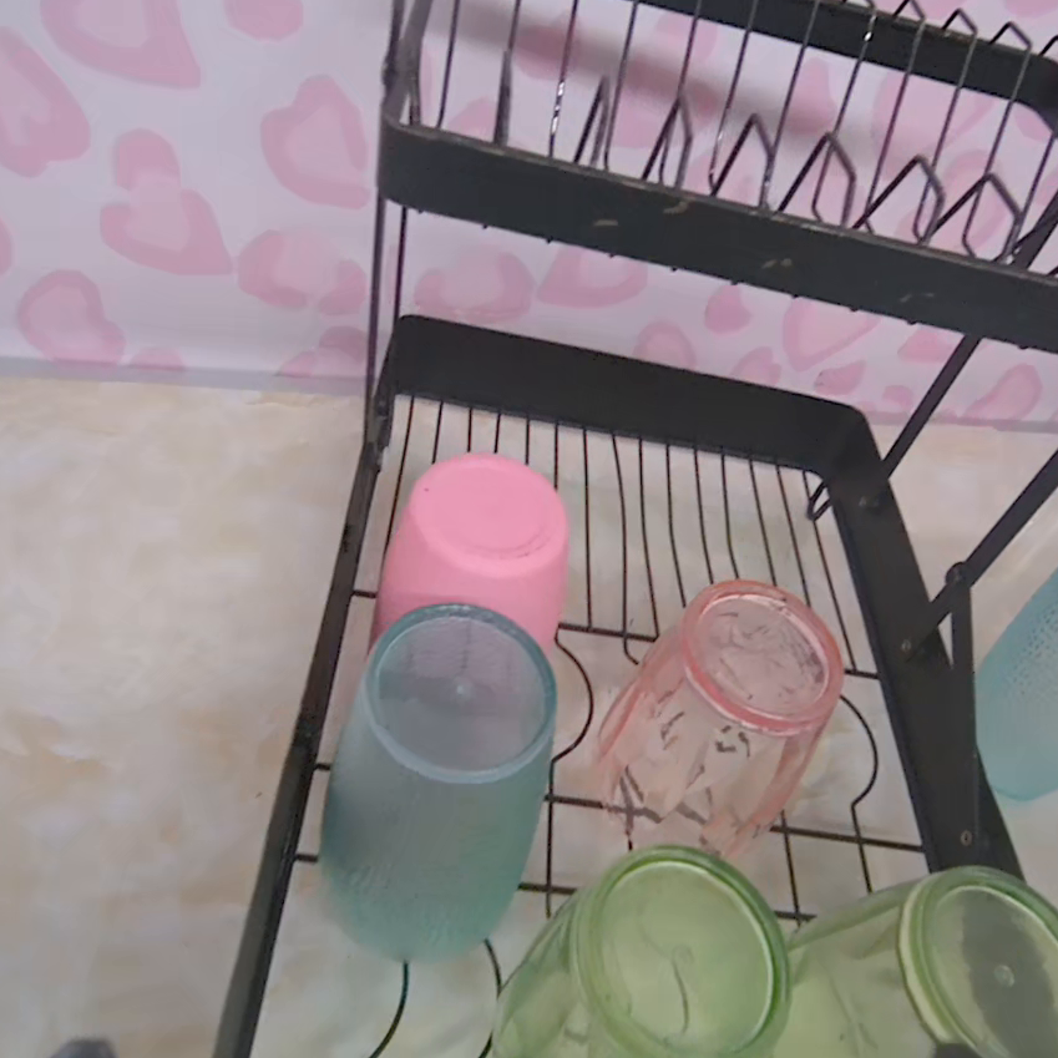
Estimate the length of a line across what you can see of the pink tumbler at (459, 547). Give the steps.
True size ≈ 6.5 cm
Edges: (388, 544), (566, 553)
Size in the image = √((566 − 388)² + (553 − 544)²) = 178 px
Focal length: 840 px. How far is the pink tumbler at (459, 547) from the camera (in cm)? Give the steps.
Distance from the camera = focal length × true size / size in the image = 840 × 6.5 / 178 = 30.7 cm
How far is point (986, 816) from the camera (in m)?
0.34
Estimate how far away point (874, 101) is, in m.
0.48
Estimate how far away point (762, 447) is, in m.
0.52
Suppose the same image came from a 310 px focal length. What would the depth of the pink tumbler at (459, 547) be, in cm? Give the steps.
Distance from the camera = focal length × true size / size in the image = 310 × 6.5 / 178 = 11.3 cm
